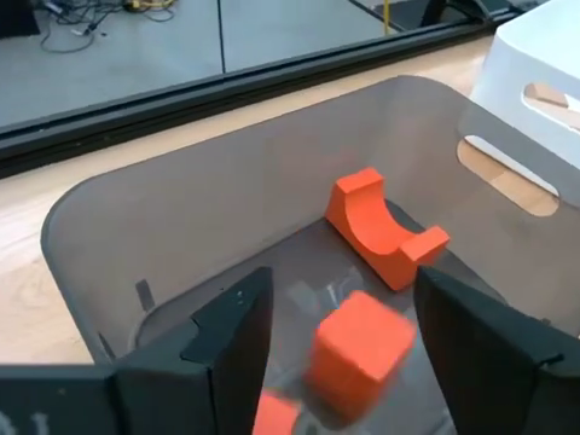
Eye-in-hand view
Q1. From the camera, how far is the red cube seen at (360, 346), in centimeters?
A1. 14.8 cm.

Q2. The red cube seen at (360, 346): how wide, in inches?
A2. 1.2 in.

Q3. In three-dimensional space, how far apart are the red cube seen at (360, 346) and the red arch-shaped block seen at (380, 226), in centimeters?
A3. 8.3 cm.

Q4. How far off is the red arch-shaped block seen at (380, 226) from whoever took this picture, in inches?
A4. 8.5 in.

